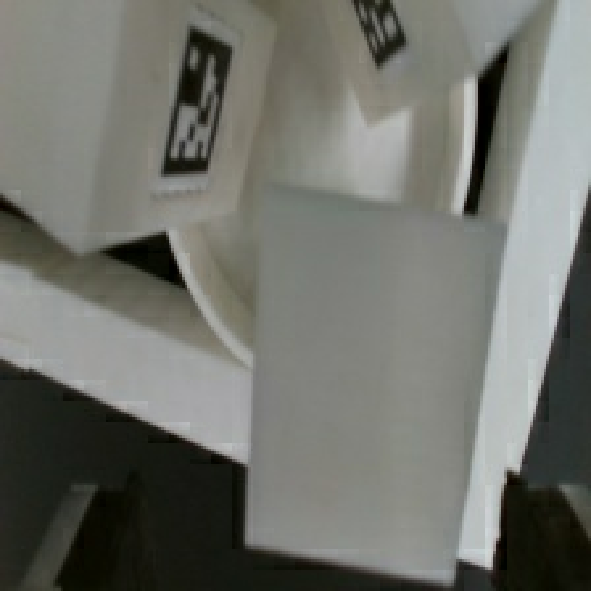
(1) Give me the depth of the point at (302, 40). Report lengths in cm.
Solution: 14.5 centimeters
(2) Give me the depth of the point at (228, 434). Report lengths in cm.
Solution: 14.8 centimeters
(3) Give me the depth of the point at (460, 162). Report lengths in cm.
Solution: 13.7 centimeters
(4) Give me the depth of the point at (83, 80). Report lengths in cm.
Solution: 6.6 centimeters
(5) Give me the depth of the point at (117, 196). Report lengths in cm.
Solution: 7.5 centimeters
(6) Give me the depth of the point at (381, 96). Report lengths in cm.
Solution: 10.5 centimeters
